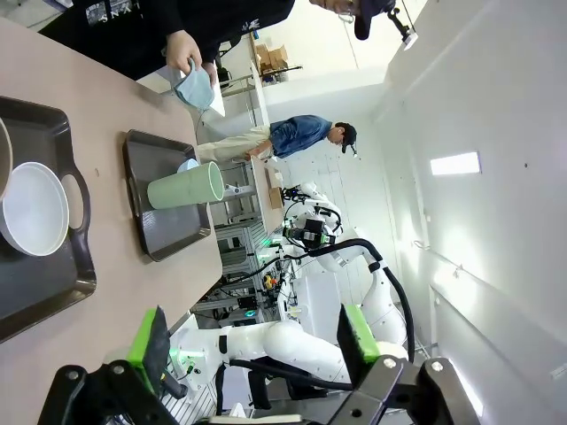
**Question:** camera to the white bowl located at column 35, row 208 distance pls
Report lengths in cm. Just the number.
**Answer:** 34.4

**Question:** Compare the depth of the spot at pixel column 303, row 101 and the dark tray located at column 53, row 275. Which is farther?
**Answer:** spot at pixel column 303, row 101

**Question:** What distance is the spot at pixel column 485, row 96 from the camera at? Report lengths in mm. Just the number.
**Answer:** 2075

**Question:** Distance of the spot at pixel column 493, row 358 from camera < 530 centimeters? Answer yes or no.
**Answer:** yes

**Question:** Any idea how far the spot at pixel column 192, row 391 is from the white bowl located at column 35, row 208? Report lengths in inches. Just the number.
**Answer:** 32.5

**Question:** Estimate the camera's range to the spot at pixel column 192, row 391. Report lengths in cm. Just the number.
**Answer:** 92.9

